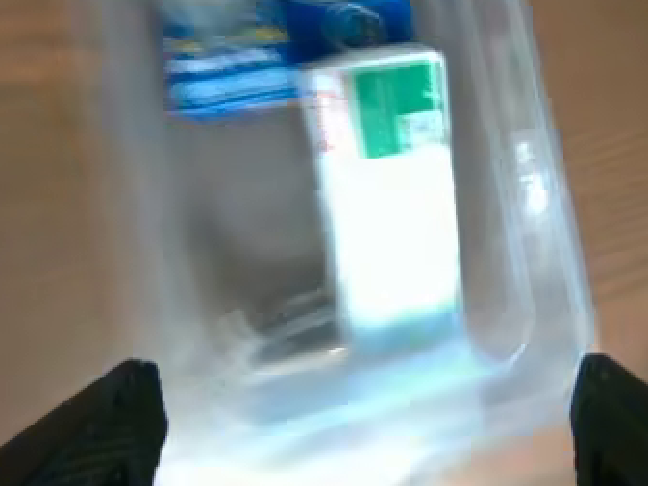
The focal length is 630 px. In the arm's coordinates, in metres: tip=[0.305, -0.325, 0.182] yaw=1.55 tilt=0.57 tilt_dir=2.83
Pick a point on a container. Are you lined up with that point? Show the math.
Container: pixel (324, 417)
Where the gripper would land: (274, 279)
Error right in the picture ≈ 0.024 m
Error up in the picture ≈ -0.062 m
Picture right, in the arm's axes = (cos(yaw), sin(yaw)) = (cos(1.55), sin(1.55)) = (0.021, 1.000)
Picture up, in the arm's axes = (-sin(yaw), cos(yaw)) = (-1.000, 0.021)
Move = error right · picture right + error up · picture up = 0.024 · (0.021, 1.000) + (-0.062) · (-1.000, 0.021) = (0.063, 0.023) m
Goal = tip + move = (0.305, -0.325) + (0.063, 0.023) = (0.368, -0.302) m
Length of the move = √(0.063² + 0.023²) = 0.067 m
Lined up (within 0.02 m)? 0.067 ≥ 0.02, so no
